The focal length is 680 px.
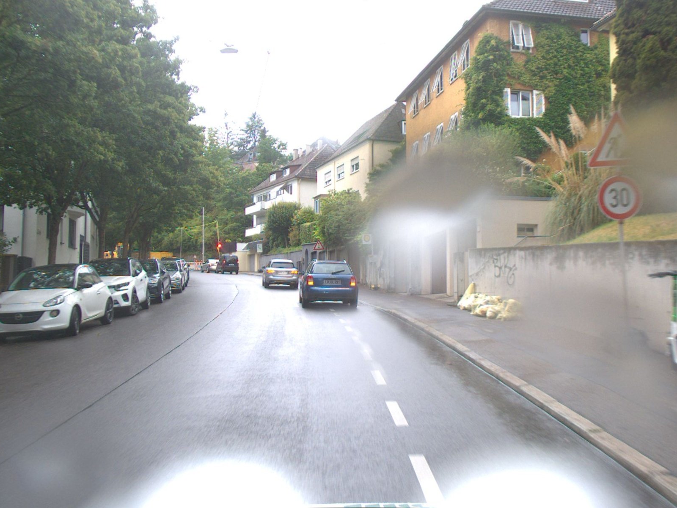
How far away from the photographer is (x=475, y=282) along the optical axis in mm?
18944

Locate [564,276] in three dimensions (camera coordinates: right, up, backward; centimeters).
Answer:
(429, -41, -1284)

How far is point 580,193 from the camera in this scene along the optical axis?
728 inches

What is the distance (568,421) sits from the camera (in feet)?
20.4

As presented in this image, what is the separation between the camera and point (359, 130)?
2790 inches

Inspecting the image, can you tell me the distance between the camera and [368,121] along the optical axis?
71.2 meters

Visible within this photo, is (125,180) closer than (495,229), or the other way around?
(495,229)

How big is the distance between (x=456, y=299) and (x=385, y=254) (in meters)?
12.3

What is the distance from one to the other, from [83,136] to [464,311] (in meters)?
11.0

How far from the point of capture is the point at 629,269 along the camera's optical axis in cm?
1023

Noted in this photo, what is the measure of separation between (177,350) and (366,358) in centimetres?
313

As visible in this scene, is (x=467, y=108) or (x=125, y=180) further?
(x=467, y=108)

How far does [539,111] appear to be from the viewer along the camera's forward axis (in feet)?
111

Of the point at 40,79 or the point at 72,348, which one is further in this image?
the point at 40,79

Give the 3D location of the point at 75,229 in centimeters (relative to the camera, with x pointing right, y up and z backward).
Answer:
(-1485, 131, -3918)

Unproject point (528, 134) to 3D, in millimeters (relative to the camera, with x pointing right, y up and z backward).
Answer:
(9317, 5580, -33095)

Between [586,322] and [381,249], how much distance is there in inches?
870

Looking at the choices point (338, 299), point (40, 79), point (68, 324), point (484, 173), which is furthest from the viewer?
point (484, 173)

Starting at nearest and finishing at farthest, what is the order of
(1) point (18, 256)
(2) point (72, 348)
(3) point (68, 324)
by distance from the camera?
(2) point (72, 348) < (3) point (68, 324) < (1) point (18, 256)

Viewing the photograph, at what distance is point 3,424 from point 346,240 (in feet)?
109

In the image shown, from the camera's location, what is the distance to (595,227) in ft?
57.8

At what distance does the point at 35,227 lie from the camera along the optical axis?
101 ft

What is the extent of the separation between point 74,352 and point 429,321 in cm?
728
